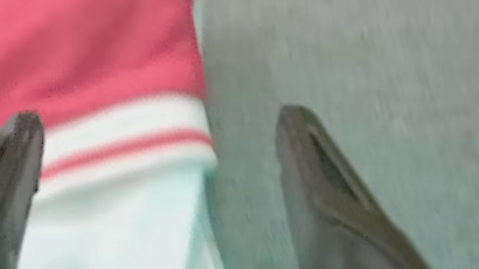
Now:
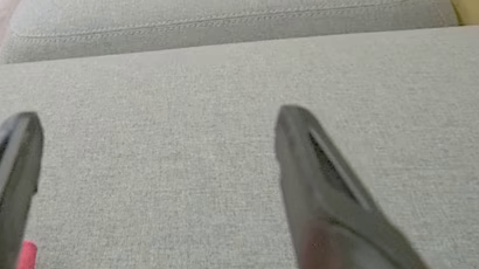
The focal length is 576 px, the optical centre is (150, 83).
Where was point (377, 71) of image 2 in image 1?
out of view
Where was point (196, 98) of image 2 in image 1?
out of view
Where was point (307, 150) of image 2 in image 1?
on the gripper
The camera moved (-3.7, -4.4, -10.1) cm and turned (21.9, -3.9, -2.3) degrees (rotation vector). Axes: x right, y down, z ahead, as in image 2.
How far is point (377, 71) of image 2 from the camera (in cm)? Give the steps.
In image 1: out of view, so can't triangulate
Estimated depth ≈ 42.9 cm
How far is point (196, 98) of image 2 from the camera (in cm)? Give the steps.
In image 1: out of view, so can't triangulate
Estimated depth ≈ 42.4 cm
